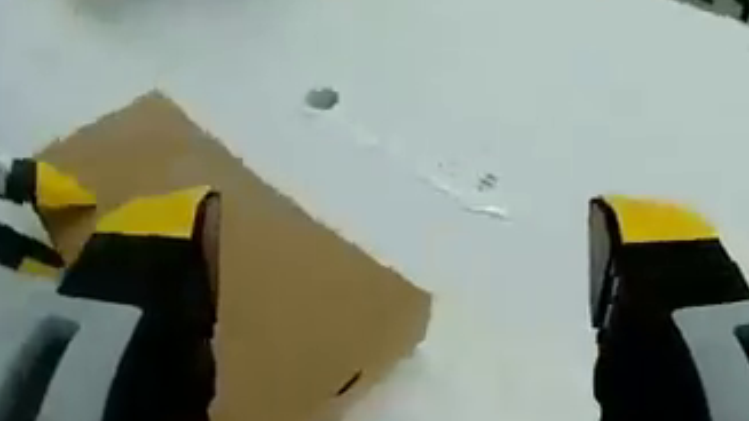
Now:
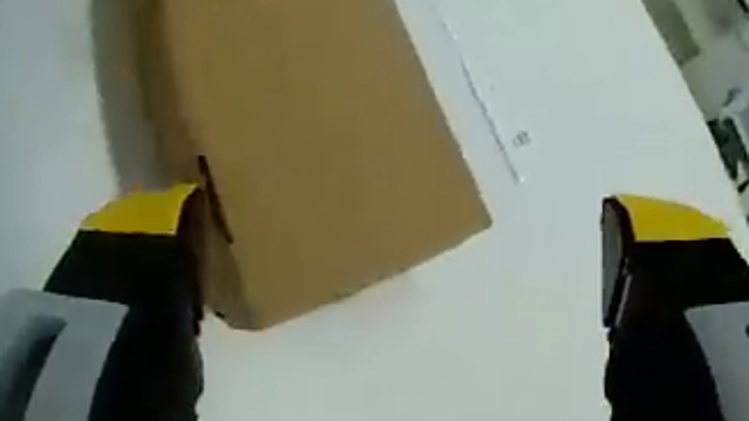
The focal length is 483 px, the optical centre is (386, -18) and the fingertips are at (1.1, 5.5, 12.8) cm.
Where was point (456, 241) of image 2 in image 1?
[421, 324]
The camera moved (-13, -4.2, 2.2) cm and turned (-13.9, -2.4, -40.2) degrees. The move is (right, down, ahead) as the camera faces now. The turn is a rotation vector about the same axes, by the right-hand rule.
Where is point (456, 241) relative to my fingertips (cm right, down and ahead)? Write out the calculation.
In image 1: (421, 324)
Lens distortion: too large to triangulate
Estimated depth ≈ 23.4 cm
Right of the camera ≈ 3.8 cm
Down from the camera ≈ 14.1 cm
From the fingertips = (right, down, depth) - fingertips = (3.8, 14.1, 23.4) - (1.1, 5.5, 12.8) = (2.7, 8.6, 10.6) cm
Between the fingers? no
